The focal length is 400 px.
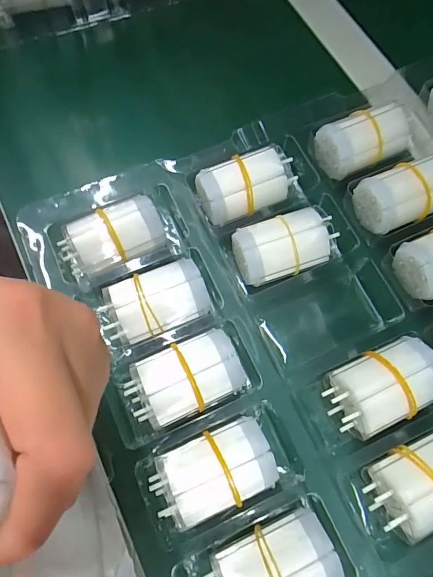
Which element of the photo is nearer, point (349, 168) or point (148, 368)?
point (148, 368)

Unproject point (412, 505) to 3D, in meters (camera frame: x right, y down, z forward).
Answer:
(0.098, 0.109, 0.200)

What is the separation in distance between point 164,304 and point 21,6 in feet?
1.023

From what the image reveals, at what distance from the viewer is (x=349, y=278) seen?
27.9 centimetres

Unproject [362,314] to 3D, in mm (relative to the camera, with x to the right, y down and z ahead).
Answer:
(98, 17, 269)

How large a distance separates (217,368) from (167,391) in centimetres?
3.0

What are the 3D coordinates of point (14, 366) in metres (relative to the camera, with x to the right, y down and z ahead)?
(-0.050, 0.019, 0.099)

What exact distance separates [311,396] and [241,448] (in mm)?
66

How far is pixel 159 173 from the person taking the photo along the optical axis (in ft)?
0.915

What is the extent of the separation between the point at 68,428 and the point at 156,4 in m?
0.389

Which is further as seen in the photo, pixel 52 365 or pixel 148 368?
pixel 148 368

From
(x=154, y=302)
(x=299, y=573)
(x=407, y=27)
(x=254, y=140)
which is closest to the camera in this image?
(x=299, y=573)

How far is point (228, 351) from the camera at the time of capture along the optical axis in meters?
0.229

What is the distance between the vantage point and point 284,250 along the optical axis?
251mm

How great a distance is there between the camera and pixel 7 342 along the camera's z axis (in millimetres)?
101

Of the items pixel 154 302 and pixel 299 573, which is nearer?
pixel 299 573

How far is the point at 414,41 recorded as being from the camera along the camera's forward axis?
60.8cm

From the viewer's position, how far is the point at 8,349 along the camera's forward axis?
0.101 metres

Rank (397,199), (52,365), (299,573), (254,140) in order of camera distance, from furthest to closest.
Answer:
(254,140), (397,199), (299,573), (52,365)

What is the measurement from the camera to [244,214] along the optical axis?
27.3 cm

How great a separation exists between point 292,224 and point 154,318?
105mm

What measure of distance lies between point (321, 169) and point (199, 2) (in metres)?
0.209

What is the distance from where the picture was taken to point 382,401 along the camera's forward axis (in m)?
0.217
